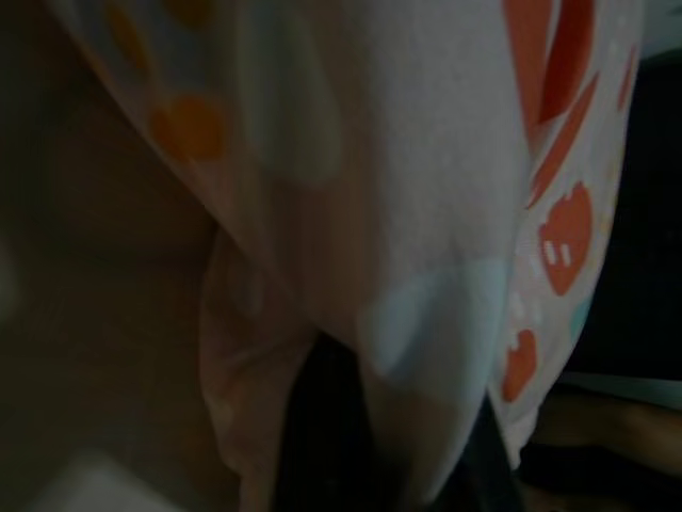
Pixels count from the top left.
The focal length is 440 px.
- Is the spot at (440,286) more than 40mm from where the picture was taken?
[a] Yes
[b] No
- a
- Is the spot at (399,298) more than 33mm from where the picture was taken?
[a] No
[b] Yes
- b
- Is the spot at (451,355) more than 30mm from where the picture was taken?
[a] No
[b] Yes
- b
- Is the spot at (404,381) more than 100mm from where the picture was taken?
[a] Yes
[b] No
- b
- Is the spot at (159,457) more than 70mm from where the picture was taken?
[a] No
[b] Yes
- b
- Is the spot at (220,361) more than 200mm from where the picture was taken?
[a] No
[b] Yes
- a
